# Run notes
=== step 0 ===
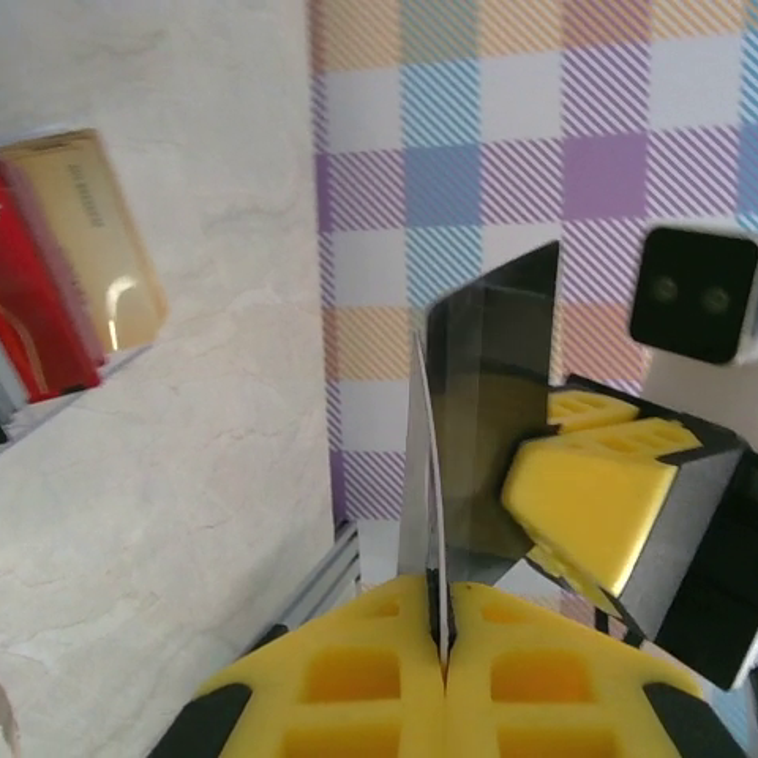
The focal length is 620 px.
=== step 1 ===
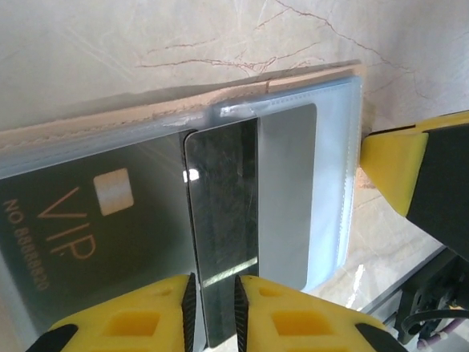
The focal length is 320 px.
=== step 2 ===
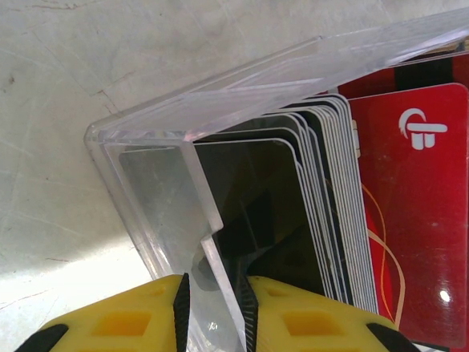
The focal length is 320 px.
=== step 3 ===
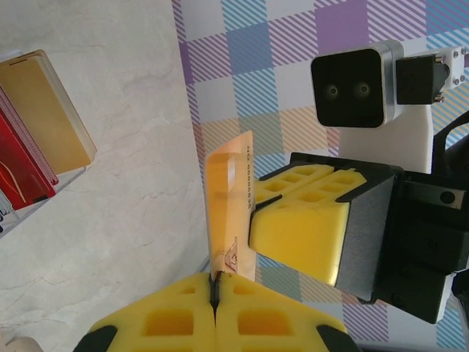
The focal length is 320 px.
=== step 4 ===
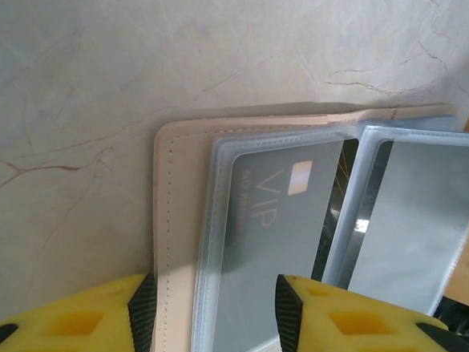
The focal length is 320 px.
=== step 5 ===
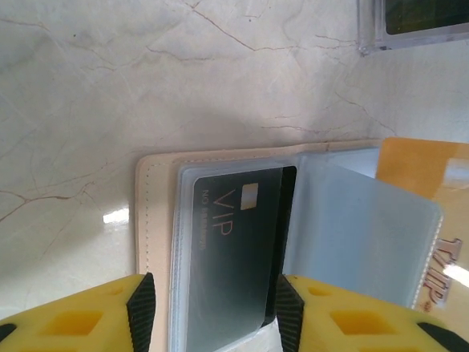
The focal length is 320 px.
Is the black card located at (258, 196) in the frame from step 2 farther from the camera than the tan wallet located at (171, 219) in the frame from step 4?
No
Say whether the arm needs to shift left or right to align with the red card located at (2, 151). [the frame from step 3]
left
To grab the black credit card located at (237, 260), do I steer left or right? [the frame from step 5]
right
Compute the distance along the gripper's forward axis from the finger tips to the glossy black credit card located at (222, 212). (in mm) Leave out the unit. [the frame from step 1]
23
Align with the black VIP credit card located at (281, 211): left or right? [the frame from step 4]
right
